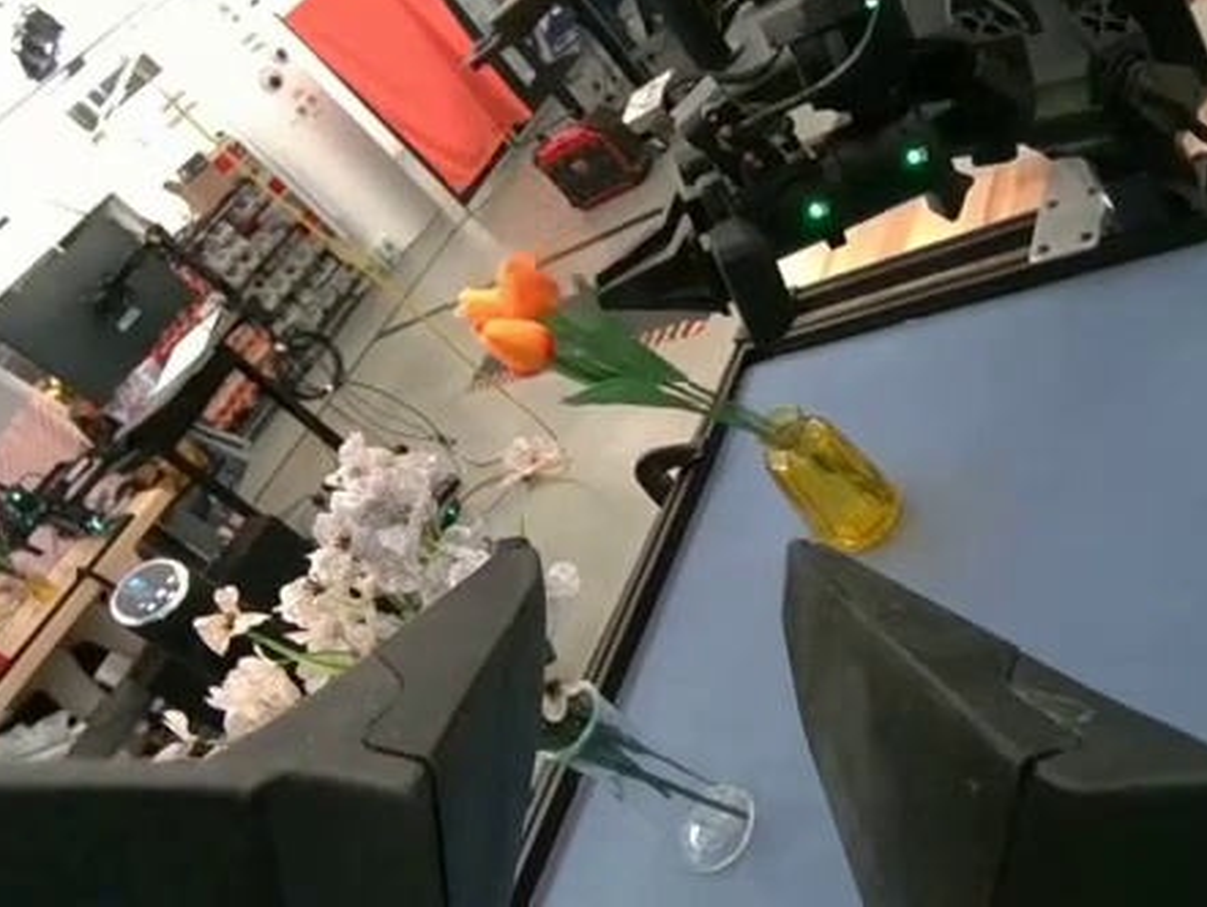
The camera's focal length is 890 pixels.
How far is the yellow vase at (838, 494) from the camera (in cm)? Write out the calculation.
Real span ≈ 11.1 cm
Edge pixels: (773, 429), (883, 539)
Span in the image = √((883 − 773)² + (539 − 429)²) = 156 px
Depth = focal length × real span / span in the image = 890 × 11.1 / 156 = 63.3 cm
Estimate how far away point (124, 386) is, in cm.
295.5
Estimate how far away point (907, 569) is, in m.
0.581
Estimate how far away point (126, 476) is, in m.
3.057
